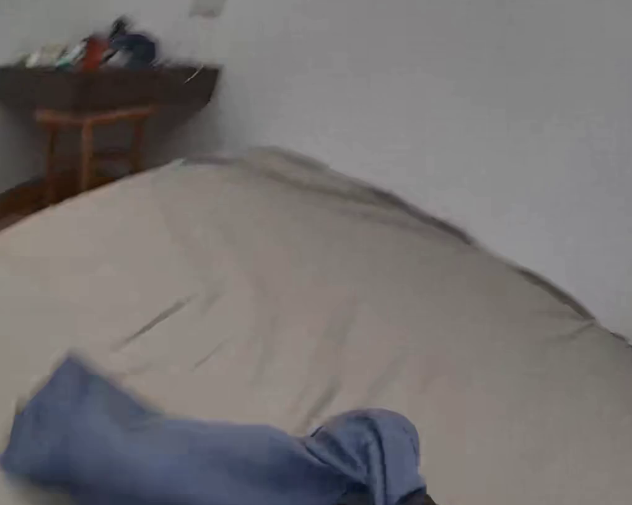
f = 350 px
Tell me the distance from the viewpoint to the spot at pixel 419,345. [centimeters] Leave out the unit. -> 56.5
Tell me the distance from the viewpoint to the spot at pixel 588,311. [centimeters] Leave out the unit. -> 97.7
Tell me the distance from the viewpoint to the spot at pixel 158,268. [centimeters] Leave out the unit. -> 56.6
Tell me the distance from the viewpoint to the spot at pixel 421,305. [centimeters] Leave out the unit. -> 67.8
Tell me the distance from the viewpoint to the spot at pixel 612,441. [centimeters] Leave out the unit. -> 45.2
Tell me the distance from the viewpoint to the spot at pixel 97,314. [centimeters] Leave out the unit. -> 44.4
